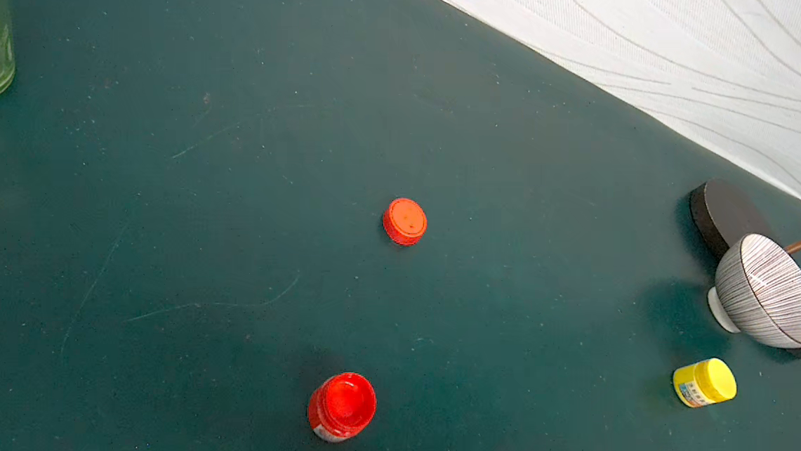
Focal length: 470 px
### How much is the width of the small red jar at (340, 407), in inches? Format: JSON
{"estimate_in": 1.6}

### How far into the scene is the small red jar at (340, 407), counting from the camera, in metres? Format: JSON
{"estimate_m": 0.258}

